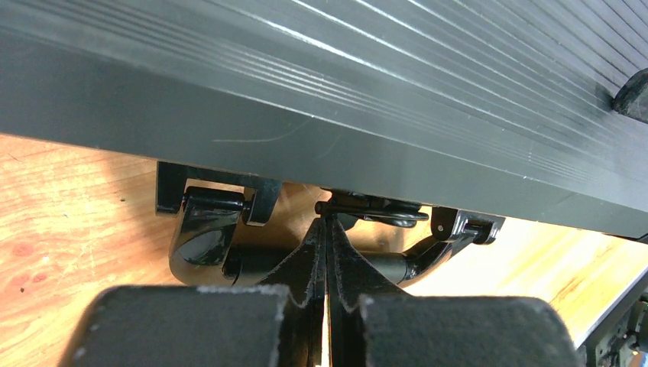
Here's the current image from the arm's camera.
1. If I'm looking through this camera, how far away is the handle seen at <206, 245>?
About 4.4 inches.
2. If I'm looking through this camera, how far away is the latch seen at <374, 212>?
About 4.9 inches.
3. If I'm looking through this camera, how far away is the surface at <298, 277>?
About 3.3 inches.
